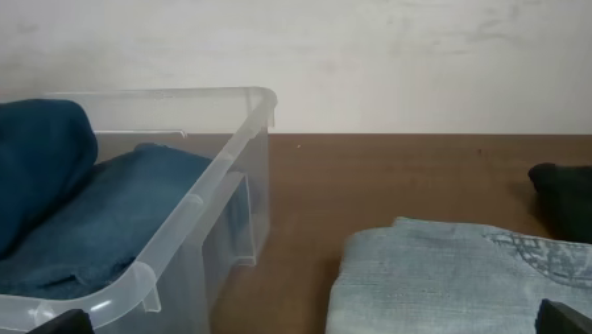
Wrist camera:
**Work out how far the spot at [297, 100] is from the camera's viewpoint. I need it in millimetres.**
624 millimetres

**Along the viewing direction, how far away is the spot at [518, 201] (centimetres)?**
44.7 centimetres

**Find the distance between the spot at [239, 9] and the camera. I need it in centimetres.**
57.9 centimetres

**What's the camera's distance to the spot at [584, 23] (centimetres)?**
51.4 centimetres

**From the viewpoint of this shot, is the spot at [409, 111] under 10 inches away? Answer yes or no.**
no

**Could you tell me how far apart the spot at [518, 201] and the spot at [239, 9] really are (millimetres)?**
419 millimetres

